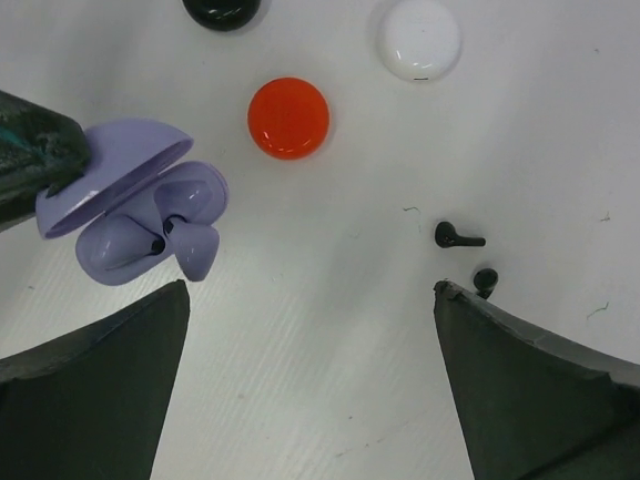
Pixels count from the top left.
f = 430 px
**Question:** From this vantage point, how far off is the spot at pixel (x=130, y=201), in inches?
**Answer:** About 4.5 in

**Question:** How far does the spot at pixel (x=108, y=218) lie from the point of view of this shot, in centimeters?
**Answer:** About 11.4 cm

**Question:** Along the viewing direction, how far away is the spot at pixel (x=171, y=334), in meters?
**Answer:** About 0.130 m

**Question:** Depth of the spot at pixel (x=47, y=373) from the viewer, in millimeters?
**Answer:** About 72 mm

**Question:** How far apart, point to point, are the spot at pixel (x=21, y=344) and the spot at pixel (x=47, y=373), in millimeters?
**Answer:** About 246 mm

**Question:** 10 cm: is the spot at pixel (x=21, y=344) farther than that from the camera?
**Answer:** Yes

